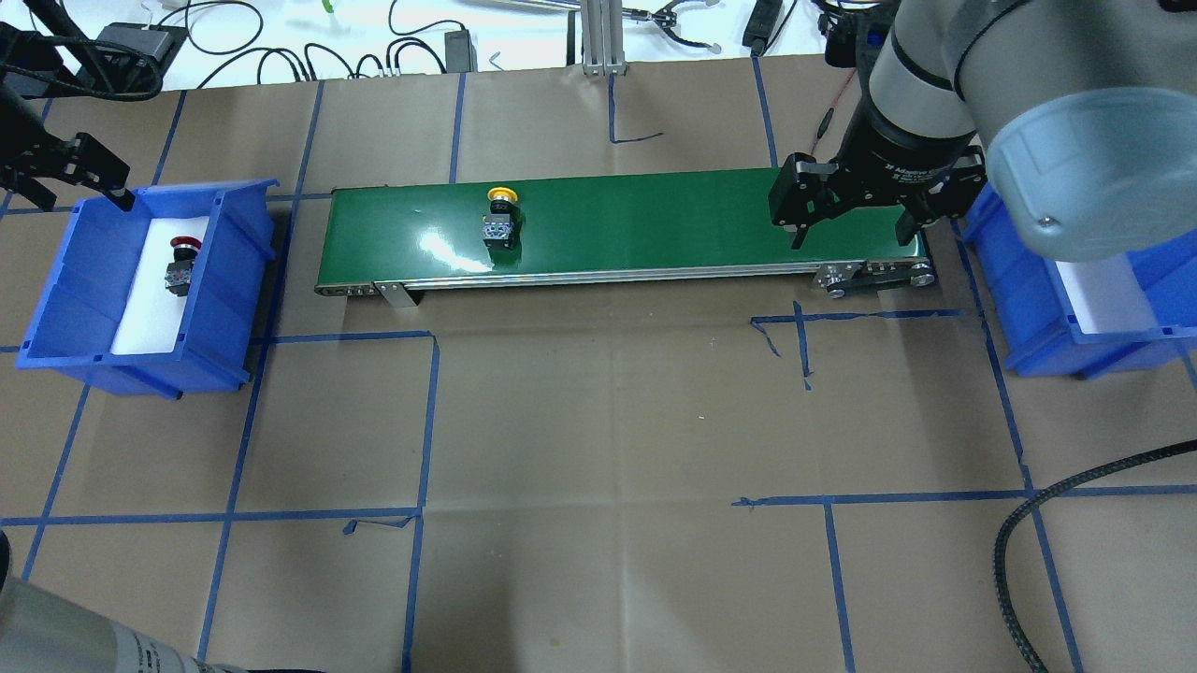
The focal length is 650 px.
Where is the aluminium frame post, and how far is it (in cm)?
(603, 56), 103.8 cm
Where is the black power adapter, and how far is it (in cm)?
(461, 53), 120.4 cm
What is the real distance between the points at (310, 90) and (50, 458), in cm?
66.3
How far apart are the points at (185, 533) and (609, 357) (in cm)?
56.6
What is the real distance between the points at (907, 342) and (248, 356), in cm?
88.1
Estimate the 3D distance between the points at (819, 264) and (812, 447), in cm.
23.1
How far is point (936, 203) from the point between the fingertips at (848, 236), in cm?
7.4
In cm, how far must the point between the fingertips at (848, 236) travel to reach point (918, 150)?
16.1
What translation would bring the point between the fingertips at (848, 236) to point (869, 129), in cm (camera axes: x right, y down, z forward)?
-4.4, -4.6, -15.0
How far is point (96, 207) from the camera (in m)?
0.87
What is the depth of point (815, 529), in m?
0.77
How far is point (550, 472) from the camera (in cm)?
80.8
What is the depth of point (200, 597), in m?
0.77
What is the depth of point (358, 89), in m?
1.09
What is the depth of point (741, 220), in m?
0.86
